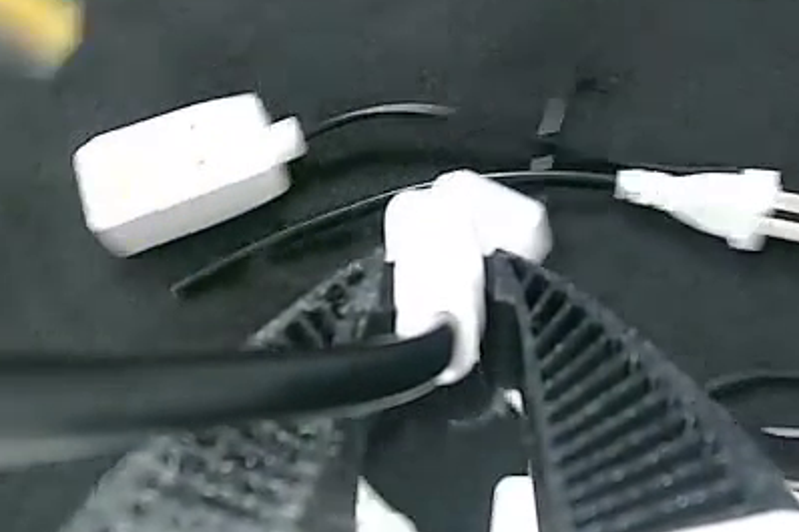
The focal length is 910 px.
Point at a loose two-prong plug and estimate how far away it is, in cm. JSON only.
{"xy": [723, 203], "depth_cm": 24.7}
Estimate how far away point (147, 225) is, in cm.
24.3
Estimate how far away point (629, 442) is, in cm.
9.2
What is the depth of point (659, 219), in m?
0.260
